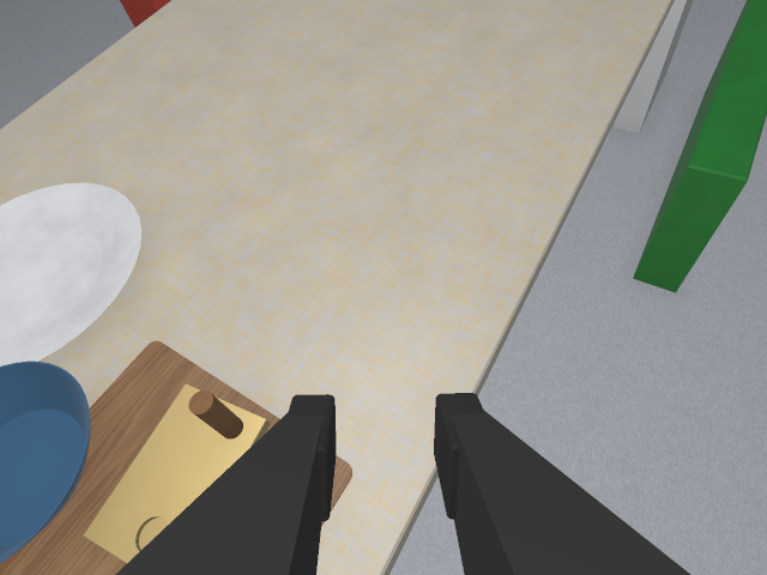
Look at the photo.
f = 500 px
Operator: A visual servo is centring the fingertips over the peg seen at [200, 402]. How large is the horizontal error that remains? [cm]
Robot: 17.9
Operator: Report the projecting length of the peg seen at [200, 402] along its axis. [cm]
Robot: 5.8
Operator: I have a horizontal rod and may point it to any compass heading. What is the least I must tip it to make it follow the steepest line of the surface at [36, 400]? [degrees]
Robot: 52
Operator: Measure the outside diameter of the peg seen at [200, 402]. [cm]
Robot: 1.8
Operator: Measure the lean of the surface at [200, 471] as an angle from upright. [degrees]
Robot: 90
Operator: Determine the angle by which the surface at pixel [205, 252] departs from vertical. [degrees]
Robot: 90
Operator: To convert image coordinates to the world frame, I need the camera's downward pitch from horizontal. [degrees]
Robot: 56
